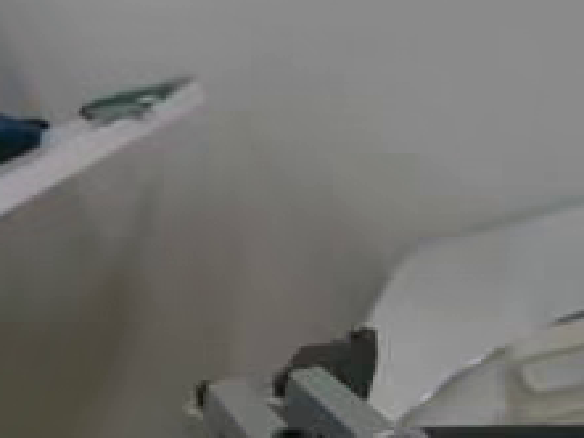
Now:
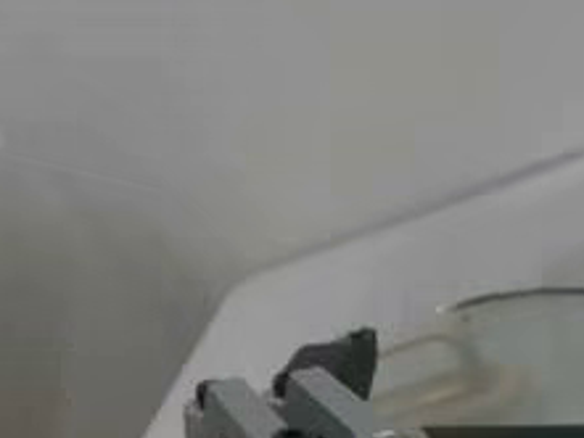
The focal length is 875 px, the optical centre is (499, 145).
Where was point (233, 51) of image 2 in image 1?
[422, 23]
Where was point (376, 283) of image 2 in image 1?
[552, 266]
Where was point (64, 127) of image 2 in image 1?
[258, 88]
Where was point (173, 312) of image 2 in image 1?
[345, 274]
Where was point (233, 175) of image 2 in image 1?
[413, 145]
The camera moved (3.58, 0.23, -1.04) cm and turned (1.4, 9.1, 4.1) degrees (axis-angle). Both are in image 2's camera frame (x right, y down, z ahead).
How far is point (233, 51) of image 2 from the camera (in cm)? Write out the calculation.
In image 1: (422, 23)
Lens distortion: small
Corrected for the turn = (422, 23) rotated by (-1.4, -9.1, -4.1) degrees = (271, 53)
Disparity in x = 271 - 233 = 38 px
Pixels from centre = 271 - 499 = -228 px
Depth = (focal length * move right - pixels from centre * move ahead) / disparity = (875 * 3.58 - (-228) * (-1.04)) / 38 = (3132.5 - 237.12) / 38 = 2895.38 / 38 = 76.2 cm
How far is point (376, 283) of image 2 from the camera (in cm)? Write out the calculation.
In image 1: (552, 266)
Lens distortion: small
Corrected for the turn = (552, 266) rotated by (-1.4, -9.1, -4.1) degrees = (422, 289)
Disparity in x = 422 - 376 = 46 px
Pixels from centre = 422 - 499 = -77 px
Depth = (focal length * move right - pixels from centre * move ahead) / disparity = (875 * 3.58 - (-77) * (-1.04)) / 46 = (3132.5 - 80.08) / 46 = 3052.42 / 46 = 66.4 cm
